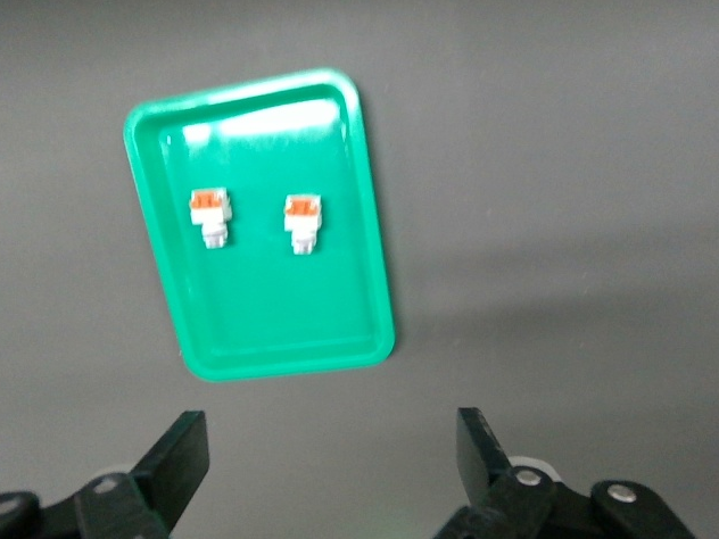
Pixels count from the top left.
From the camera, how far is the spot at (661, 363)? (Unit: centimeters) Close to 51.8 cm.
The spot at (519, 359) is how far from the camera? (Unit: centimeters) The depth is 53.5 cm.
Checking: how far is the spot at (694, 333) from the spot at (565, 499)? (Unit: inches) About 20.7 in, straight-line.
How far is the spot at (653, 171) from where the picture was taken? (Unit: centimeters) 46.6 cm, roughly.
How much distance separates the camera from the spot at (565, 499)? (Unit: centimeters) Roughly 10.4 cm from the viewpoint.
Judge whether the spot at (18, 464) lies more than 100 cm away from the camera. No.
